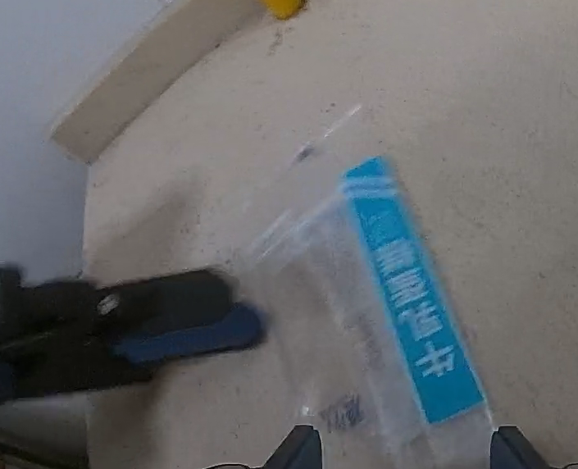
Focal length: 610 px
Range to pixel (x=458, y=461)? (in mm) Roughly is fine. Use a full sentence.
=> Pixel (x=458, y=461) is at a depth of 177 millimetres.
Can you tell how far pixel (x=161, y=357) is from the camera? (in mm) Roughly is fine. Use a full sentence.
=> Seen from the camera, pixel (x=161, y=357) lies at a depth of 248 millimetres.
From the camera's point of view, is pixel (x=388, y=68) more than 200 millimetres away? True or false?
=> True.
